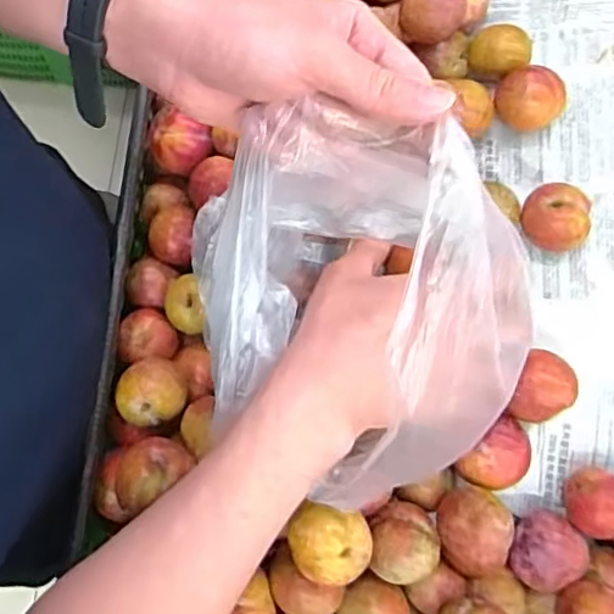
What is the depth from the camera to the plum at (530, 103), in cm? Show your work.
Edge pixels: (494, 99), (566, 99)
Physical size across the view ≈ 5.1 cm
Size in the image = 566 - 494 = 72 px
Focal length ≈ 690 px
Distance from the camera = focal length · physical size / size in the image = 690 · 5.1 / 72 = 48.9 cm
